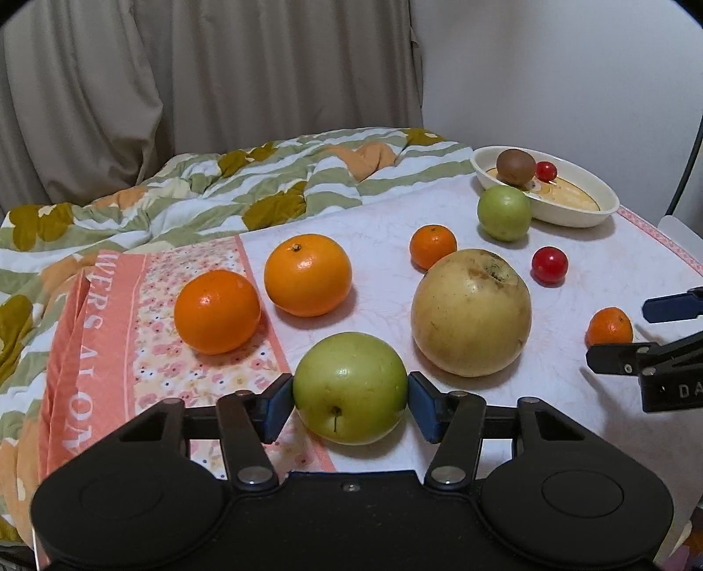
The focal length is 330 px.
the point at (550,381) distance from lens - 17 cm.
depth reading for the point at (581,395) - 16 cm.
distance from camera to the point at (264,379) - 19 cm.
